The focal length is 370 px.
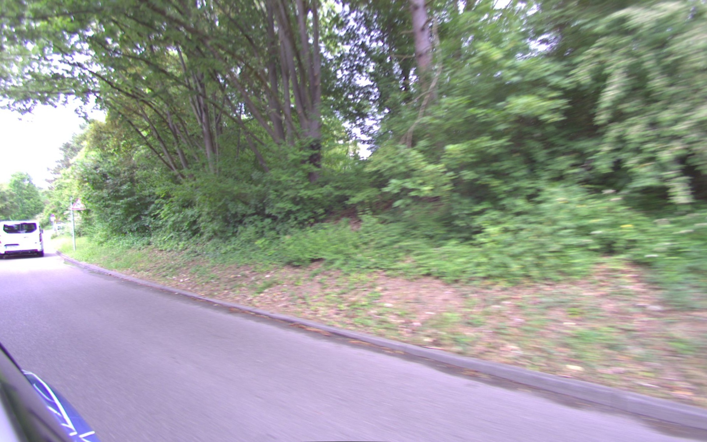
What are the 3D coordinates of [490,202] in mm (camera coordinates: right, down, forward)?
(2251, -271, 5805)

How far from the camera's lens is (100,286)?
33.6 ft

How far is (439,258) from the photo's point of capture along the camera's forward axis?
19.1 feet

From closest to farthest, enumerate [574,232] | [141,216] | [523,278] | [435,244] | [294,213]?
[574,232] < [523,278] < [435,244] < [294,213] < [141,216]

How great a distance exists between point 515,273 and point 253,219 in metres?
7.22

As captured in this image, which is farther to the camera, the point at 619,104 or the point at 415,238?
the point at 415,238

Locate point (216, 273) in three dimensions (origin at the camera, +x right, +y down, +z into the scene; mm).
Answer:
(-3256, 1284, 9084)

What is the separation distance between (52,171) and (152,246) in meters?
50.0

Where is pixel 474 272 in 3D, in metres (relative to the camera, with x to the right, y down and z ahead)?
(1.81, 0.73, 5.27)

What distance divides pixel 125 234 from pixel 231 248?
10186 mm

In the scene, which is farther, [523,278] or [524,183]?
[524,183]

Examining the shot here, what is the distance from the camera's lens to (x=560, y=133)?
19.8 feet

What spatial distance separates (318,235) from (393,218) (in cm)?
167

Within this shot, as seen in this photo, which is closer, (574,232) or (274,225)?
(574,232)

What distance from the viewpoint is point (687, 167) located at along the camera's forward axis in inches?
184

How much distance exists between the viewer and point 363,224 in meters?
8.67

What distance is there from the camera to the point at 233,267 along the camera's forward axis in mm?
9023

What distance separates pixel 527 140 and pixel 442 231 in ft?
6.53

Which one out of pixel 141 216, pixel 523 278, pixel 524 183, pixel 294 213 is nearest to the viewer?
pixel 523 278

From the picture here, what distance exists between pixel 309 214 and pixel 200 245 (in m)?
5.41

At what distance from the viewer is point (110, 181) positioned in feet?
54.9

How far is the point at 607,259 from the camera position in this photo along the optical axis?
15.3 feet

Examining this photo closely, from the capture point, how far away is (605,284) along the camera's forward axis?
4361mm
